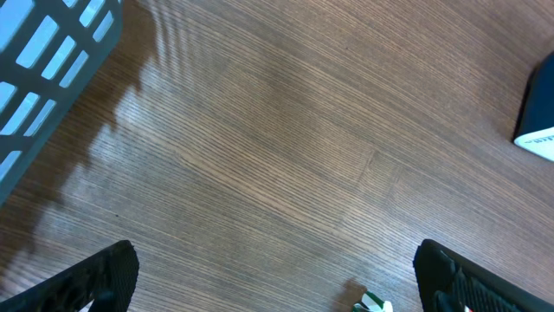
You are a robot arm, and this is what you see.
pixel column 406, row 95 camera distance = 290mm
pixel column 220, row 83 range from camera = 249mm
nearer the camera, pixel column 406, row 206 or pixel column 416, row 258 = pixel column 416, row 258
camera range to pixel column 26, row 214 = 213mm
